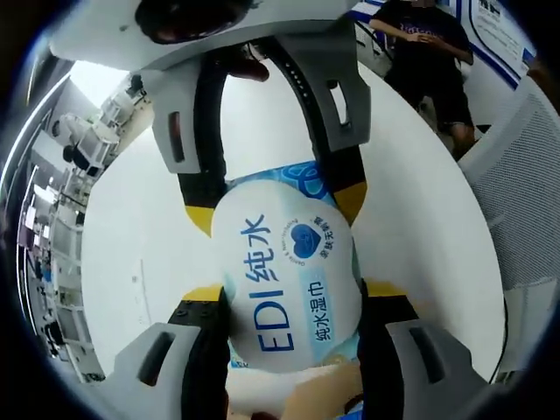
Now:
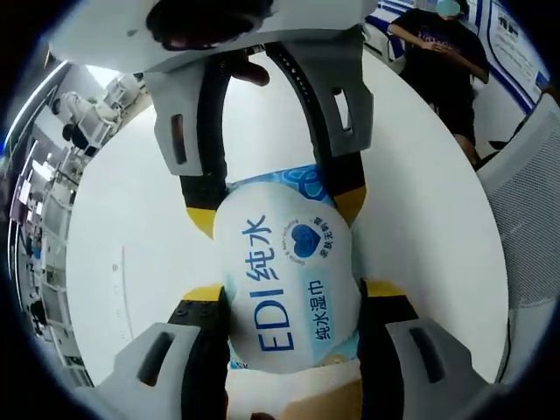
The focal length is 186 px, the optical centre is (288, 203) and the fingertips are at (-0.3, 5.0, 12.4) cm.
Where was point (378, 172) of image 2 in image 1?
[374, 169]
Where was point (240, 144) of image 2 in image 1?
[239, 146]
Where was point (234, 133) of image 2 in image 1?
[234, 135]
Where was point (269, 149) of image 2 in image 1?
[268, 149]
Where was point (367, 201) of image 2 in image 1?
[366, 199]
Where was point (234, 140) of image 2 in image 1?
[233, 142]
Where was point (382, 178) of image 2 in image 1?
[379, 176]
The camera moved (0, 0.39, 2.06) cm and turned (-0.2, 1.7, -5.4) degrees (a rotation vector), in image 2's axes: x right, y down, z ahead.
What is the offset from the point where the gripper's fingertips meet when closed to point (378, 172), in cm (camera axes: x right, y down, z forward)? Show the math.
Match in image 1: (374, 169)
Lens distortion: small
Without the rotation = (374, 169) rotated by (0.2, -1.7, 5.4) degrees = (370, 177)
Parallax in x = 370 - 378 = -8 px, too small to triangulate
Depth by eye ≈ 18.9 cm
Right of the camera ≈ 10.1 cm
Down from the camera ≈ -3.4 cm
From the fingertips = (right, down, depth) - fingertips = (10.1, -3.4, 18.9) - (-0.3, 5.0, 12.4) = (10.4, -8.4, 6.5) cm
Between the fingers? no
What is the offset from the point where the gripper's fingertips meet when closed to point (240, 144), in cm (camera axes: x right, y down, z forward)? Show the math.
Match in image 1: (239, 146)
Lens distortion: small
Without the rotation = (239, 146) rotated by (0.2, -1.7, 5.4) degrees = (239, 140)
Parallax in y = 140 - 144 = -4 px, too small to triangulate
Depth by eye ≈ 23.9 cm
Right of the camera ≈ -6.5 cm
Down from the camera ≈ -8.0 cm
From the fingertips = (right, down, depth) - fingertips = (-6.5, -8.0, 23.9) - (-0.3, 5.0, 12.4) = (-6.2, -13.0, 11.5) cm
Between the fingers? no
